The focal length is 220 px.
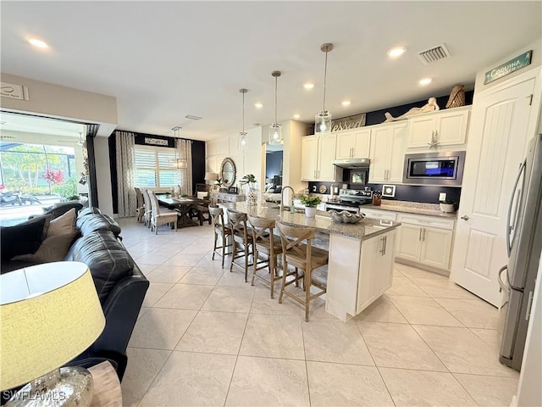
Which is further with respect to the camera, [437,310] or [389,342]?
[437,310]

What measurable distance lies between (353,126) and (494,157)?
2.45 meters

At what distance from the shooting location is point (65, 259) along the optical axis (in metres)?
2.27

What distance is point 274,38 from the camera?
84.7 inches

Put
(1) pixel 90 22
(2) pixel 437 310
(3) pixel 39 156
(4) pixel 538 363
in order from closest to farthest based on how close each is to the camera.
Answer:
(4) pixel 538 363 → (1) pixel 90 22 → (2) pixel 437 310 → (3) pixel 39 156

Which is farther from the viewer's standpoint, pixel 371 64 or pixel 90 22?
pixel 371 64

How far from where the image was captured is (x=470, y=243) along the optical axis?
9.14 ft

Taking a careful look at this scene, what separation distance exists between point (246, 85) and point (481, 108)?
300cm

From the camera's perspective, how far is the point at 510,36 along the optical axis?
2.09m

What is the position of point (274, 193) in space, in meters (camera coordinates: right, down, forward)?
(0.11, -0.29, 6.67)

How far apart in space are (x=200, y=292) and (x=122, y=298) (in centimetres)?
153

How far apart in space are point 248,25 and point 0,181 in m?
4.90

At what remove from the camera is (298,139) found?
5289mm

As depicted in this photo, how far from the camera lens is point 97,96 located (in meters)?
3.65

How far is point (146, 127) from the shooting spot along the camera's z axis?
253 inches

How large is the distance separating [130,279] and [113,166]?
715cm

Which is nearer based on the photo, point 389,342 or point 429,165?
point 389,342

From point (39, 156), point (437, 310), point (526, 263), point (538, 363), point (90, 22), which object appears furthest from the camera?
point (39, 156)

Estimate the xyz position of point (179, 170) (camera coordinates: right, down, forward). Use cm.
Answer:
(-336, -119, 817)

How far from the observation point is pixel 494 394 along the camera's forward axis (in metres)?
1.49

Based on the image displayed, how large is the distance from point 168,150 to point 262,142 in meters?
3.89

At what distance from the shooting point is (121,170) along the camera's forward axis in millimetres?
6984

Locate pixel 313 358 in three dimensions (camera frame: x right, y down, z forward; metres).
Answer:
(0.34, 1.22, 1.77)
